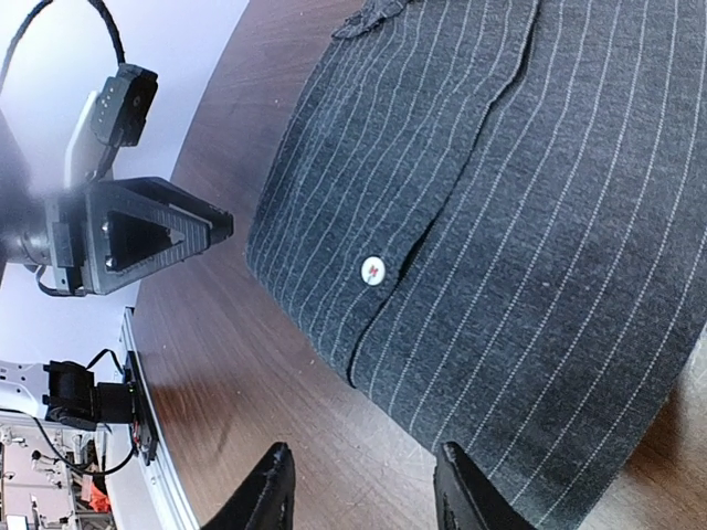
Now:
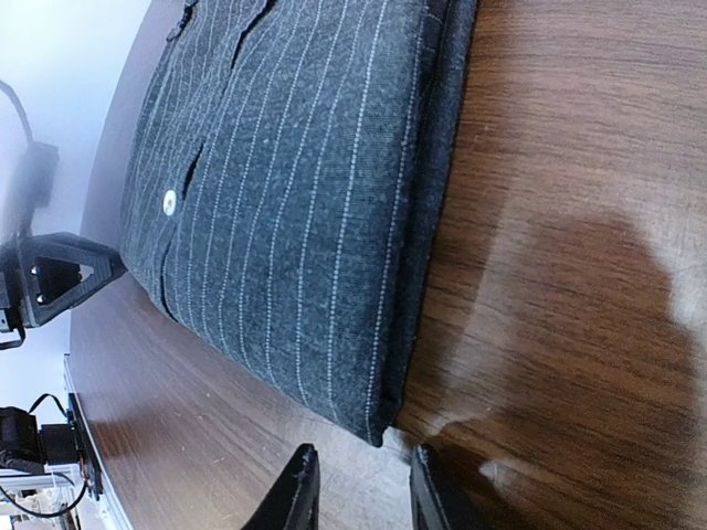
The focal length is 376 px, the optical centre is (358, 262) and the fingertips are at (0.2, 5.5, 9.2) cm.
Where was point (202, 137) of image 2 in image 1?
[428, 213]
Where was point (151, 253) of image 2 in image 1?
[338, 315]
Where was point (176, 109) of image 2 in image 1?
[361, 140]
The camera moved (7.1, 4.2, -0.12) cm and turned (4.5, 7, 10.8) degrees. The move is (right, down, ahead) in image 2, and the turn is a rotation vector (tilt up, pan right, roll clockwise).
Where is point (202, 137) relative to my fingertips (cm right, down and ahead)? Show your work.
Match in image 1: (428, 213)
Lens distortion: too large to triangulate
Estimated depth ≈ 14.2 cm
Right of the camera ≈ -6.5 cm
Down from the camera ≈ -5.3 cm
From the fingertips = (right, down, depth) - fingertips = (-6.5, -5.3, 14.2) - (0.2, 5.5, 9.2) = (-6.7, -10.8, 5.0) cm
Is that point where the fingertips would close? no
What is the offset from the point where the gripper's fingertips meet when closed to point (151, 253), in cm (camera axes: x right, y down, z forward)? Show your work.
Match in image 1: (338, 315)
Lens distortion: too large to triangulate
Estimated depth ≈ 16.0 cm
Right of the camera ≈ -9.9 cm
Down from the camera ≈ -0.5 cm
From the fingertips = (right, down, depth) - fingertips = (-9.9, -0.5, 16.0) - (0.2, 5.5, 9.2) = (-10.1, -6.0, 6.8) cm
Is that point where the fingertips would close? no
